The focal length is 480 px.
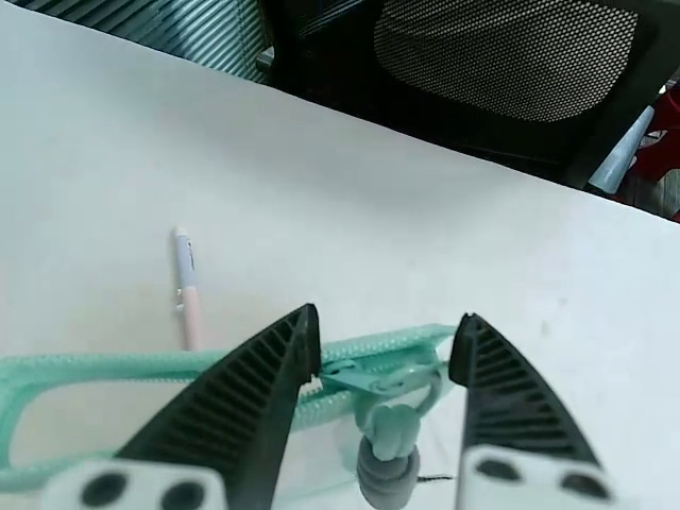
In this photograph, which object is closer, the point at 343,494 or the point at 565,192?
the point at 343,494

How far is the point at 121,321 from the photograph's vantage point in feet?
1.00

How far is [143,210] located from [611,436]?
340 mm

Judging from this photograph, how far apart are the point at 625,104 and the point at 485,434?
16.99 inches

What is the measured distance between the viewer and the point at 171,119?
0.38m

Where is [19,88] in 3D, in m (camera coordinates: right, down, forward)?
(-0.269, -0.135, 0.388)

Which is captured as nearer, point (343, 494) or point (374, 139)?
point (343, 494)

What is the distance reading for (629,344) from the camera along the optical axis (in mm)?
314

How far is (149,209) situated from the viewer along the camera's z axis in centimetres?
34.2

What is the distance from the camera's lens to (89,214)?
1.113 ft

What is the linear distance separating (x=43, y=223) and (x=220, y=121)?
146 mm

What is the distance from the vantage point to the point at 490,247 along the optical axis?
0.34 metres

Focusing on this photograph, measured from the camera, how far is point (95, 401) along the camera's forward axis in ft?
0.93

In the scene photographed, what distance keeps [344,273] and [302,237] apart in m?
0.04

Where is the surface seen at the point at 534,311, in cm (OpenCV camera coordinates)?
(12.3, 3.8, 32.1)

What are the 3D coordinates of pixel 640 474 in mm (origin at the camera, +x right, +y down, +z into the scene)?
(171, 129, 283)

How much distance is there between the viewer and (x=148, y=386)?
0.29m

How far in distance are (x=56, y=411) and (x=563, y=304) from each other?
32.4 cm

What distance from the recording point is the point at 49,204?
342 mm

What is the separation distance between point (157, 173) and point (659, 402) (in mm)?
373
